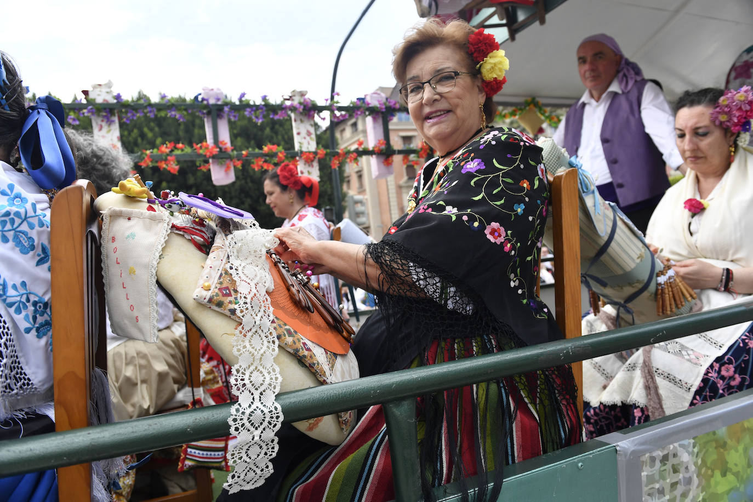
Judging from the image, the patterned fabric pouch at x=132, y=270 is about 18.7 cm long.
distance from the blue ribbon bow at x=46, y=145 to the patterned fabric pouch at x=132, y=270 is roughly 29.8 cm
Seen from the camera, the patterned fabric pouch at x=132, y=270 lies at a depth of 99.3 cm.
